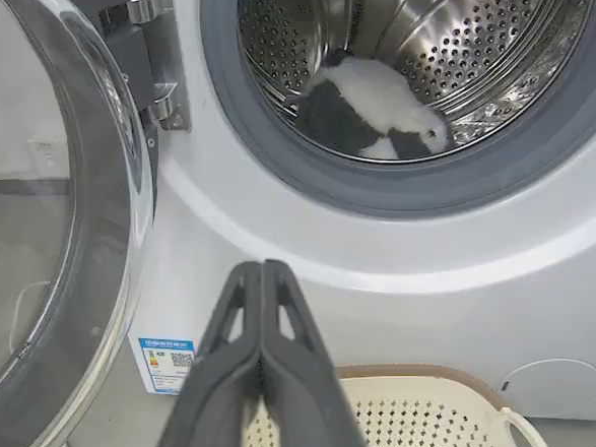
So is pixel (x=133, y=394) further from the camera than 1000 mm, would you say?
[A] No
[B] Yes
A
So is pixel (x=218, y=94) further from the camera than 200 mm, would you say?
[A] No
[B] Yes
B
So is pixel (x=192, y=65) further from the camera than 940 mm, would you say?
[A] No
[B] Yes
A
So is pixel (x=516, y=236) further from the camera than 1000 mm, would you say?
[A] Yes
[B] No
B
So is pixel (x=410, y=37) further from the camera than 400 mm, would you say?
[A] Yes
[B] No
A
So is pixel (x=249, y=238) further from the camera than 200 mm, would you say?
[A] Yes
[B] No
A
